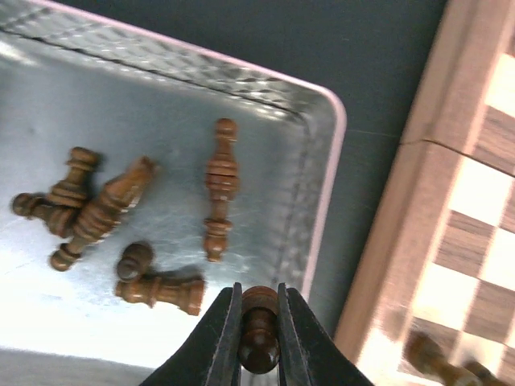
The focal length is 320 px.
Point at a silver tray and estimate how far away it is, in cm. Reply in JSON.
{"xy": [115, 88], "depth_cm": 15.4}
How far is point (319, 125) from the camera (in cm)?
14.8
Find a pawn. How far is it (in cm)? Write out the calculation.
Position in the image: (68, 192)
Endpoints: (63, 205), (90, 150)
Span in the image = √((90 − 63)² + (205 − 150)²) = 61 px
Actual span ≈ 2.7 cm
Distance = focal length × actual span ÷ span in the image = 320 × 2.7 ÷ 61 = 14.2 cm
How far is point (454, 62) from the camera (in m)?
0.16
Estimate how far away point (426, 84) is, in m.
0.18
